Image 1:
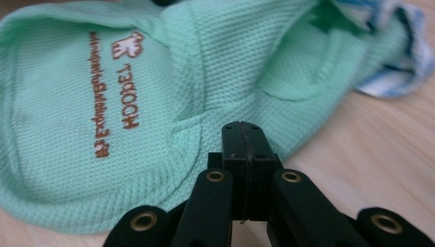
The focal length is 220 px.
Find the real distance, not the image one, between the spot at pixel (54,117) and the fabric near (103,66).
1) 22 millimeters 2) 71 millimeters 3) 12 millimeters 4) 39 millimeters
4)
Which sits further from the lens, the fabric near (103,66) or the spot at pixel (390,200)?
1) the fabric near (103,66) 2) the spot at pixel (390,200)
1)
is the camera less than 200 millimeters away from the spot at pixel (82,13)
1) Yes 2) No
1)
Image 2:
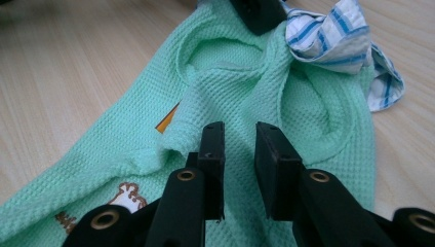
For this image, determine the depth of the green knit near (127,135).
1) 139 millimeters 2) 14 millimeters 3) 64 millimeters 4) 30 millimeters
1)
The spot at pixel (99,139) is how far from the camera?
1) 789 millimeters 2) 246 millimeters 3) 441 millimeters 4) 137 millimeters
4)
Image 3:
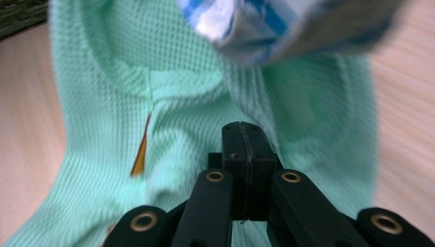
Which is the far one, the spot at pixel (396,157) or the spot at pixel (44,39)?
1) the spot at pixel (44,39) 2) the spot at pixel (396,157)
1)
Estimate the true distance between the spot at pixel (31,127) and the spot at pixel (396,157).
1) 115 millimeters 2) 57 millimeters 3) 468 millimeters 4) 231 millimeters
4)
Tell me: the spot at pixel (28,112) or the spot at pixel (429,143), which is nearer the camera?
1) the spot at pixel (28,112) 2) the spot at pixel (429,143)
2)
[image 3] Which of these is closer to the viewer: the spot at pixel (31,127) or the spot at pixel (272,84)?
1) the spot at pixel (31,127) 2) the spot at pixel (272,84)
2)
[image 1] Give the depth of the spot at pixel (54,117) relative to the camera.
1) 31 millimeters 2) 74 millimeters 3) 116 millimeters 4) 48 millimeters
3)
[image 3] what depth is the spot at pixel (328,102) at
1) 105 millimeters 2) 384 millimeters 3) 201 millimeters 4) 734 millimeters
1)
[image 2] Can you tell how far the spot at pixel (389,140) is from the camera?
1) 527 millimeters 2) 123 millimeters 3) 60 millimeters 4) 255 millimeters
2)
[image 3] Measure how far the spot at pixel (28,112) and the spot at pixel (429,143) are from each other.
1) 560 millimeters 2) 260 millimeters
2)
